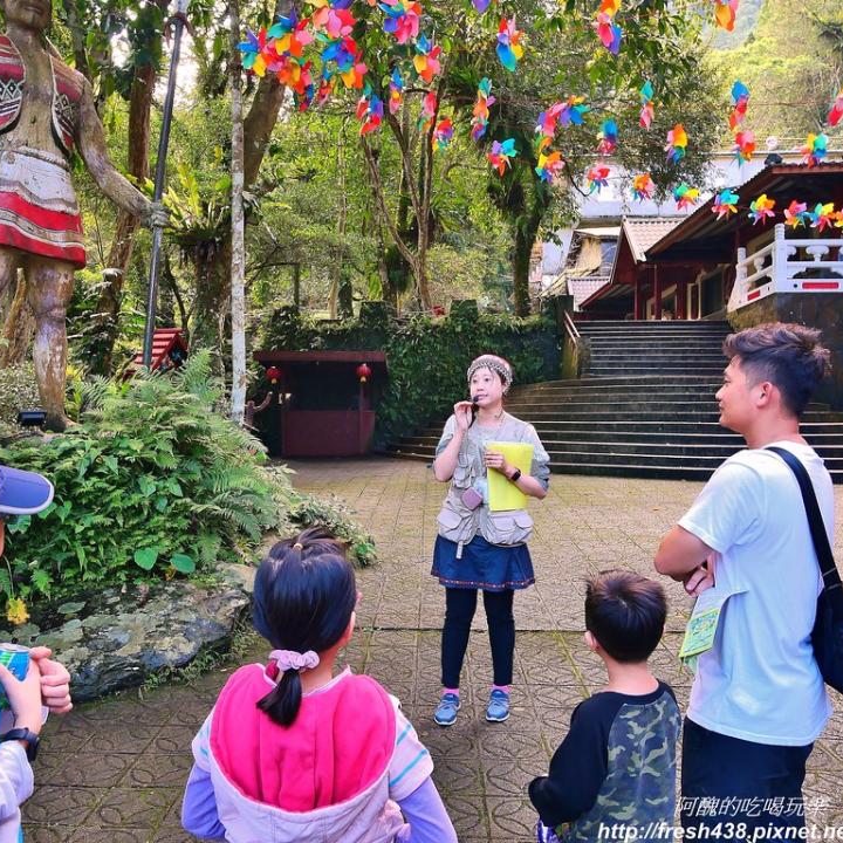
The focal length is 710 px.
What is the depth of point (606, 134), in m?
7.266
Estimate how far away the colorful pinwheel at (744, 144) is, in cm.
667.6
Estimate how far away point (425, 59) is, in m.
5.291
